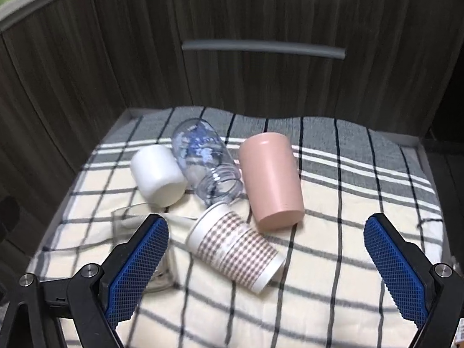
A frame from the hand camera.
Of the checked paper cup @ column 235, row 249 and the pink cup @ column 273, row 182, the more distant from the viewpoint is the pink cup.
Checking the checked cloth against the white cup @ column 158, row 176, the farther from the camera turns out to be the white cup.
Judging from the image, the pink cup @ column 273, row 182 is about 0.124 meters long.
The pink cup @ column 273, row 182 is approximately 0.068 meters in width.
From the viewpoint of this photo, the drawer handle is 0.851 meters away.
